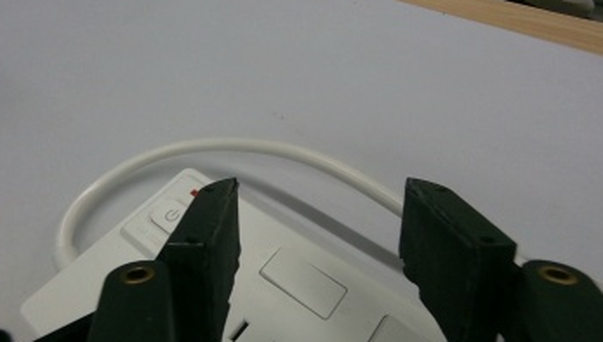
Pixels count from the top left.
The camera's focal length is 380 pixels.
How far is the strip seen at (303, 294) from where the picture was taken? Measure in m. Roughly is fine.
About 0.13 meters

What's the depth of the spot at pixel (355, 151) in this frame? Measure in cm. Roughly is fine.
About 21 centimeters

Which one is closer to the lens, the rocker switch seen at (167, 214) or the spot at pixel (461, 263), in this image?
The spot at pixel (461, 263)

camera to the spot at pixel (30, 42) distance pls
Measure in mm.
About 303 millimeters

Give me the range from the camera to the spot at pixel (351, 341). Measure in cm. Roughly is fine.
About 12 centimeters

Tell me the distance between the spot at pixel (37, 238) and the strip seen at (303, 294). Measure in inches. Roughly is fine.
About 5 inches

